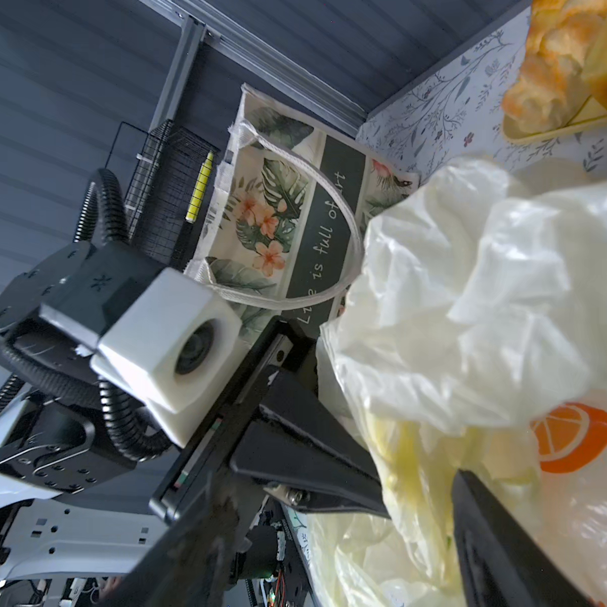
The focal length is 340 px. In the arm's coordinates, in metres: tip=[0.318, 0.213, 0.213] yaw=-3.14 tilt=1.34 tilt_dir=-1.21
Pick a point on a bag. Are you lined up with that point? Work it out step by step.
Bag: pixel (534, 294)
Spot straight below the gripper: (438, 502)
Error right in the image ≈ 0.065 m
Error up in the image ≈ 0.023 m
Image right, in the arm's axes = (cos(yaw), sin(yaw)) = (cos(-3.14), sin(-3.14)) = (-1.000, -0.002)
Image up, in the arm's axes = (-sin(yaw), cos(yaw)) = (0.002, -1.000)
Move = error right × image right + error up × image up = 0.065 × (-1.000, -0.002) + 0.023 × (0.002, -1.000) = (-0.065, -0.023) m
New position = tip + move = (0.318, 0.213) + (-0.065, -0.023) = (0.253, 0.190) m
Length of the move = √((-0.065)² + (-0.023)²) = 0.069 m
Lined up (within 0.02 m)? 0.069 ≥ 0.02, so no
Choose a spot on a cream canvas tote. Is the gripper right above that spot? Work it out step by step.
Cream canvas tote: pixel (293, 231)
Spot straight below the gripper: (438, 502)
Error right in the image ≈ -0.177 m
Error up in the image ≈ 0.297 m
Image right, in the arm's axes = (cos(yaw), sin(yaw)) = (cos(-3.14), sin(-3.14)) = (-1.000, -0.002)
Image up, in the arm's axes = (-sin(yaw), cos(yaw)) = (0.002, -1.000)
Move = error right × image right + error up × image up = -0.177 × (-1.000, -0.002) + 0.297 × (0.002, -1.000) = (0.178, -0.297) m
New position = tip + move = (0.318, 0.213) + (0.178, -0.297) = (0.496, -0.084) m
Length of the move = √(0.178² + (-0.297)²) = 0.346 m
Lined up (within 0.02 m)? 0.346 ≥ 0.02, so no
